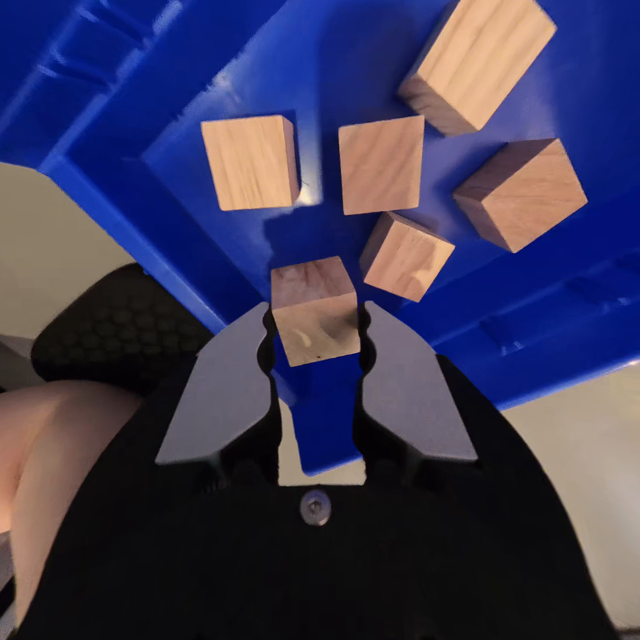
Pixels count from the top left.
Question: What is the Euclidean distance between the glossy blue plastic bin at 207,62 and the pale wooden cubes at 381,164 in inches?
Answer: approximately 3.9 inches

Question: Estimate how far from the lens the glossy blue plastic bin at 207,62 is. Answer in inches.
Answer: approximately 5.1 inches

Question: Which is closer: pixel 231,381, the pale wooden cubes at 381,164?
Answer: pixel 231,381

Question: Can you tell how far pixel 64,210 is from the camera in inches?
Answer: approximately 7.3 inches

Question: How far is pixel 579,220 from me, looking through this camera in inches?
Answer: approximately 6.8 inches

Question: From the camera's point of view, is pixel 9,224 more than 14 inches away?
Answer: no

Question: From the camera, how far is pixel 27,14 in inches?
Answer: approximately 2.9 inches

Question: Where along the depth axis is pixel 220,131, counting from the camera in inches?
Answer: approximately 4.9 inches

